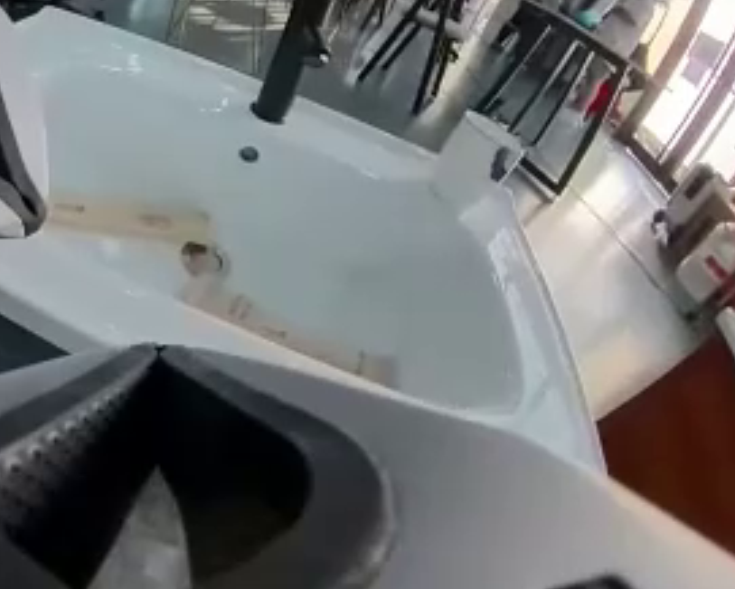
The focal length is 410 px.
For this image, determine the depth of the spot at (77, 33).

34.1cm

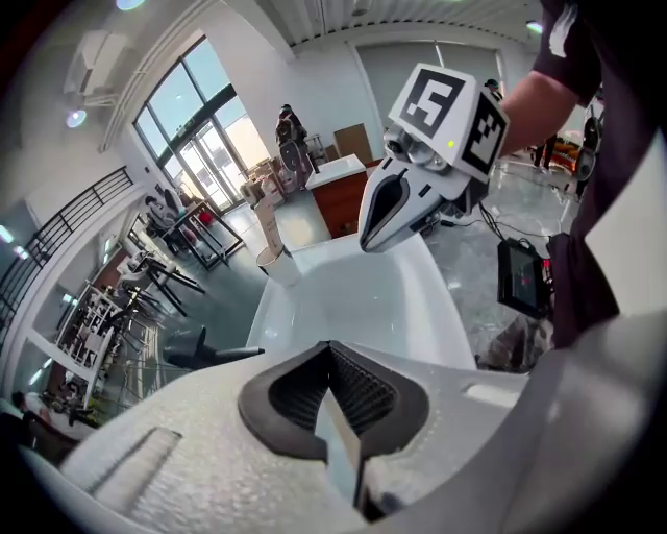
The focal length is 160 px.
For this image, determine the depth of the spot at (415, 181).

13.0cm

